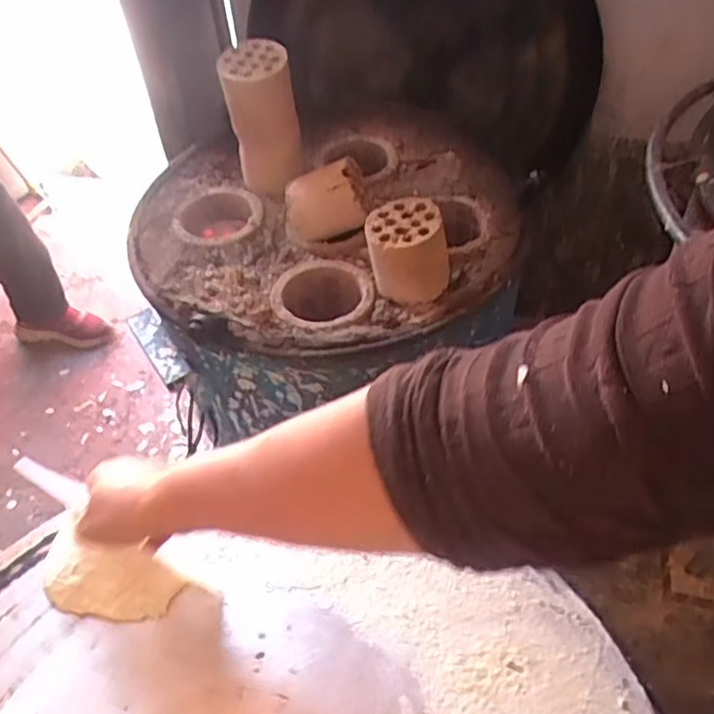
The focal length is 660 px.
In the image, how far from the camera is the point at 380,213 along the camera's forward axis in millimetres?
853

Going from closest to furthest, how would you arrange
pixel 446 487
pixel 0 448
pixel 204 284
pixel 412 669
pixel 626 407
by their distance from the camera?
pixel 626 407, pixel 446 487, pixel 412 669, pixel 204 284, pixel 0 448

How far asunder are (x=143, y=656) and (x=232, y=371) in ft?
1.308

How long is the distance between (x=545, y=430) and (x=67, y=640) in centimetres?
47.9

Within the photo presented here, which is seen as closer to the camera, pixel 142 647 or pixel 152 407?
pixel 142 647

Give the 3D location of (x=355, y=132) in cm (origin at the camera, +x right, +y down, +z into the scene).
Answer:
(-0.2, -39.6, 115.6)

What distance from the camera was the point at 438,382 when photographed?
0.285 meters

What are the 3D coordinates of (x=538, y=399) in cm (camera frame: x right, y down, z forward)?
(6.6, 1.6, 23.7)

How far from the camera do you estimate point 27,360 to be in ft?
5.810

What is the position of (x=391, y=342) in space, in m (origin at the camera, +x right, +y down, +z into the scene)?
(0.041, -0.018, 0.788)

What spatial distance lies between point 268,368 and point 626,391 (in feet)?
2.107

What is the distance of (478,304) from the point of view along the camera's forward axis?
83.3 cm

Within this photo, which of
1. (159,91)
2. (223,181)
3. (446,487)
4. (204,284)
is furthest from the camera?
(159,91)

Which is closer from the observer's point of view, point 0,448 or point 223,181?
point 223,181

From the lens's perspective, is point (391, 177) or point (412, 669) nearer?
point (412, 669)

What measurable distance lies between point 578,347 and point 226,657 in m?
0.419

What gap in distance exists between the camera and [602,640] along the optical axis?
0.525m

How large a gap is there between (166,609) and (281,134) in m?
0.718

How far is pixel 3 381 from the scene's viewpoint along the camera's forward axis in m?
1.740

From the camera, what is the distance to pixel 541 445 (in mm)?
232

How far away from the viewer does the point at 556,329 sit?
0.825 ft

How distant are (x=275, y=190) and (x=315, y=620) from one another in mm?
738

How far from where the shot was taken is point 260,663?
1.689 feet
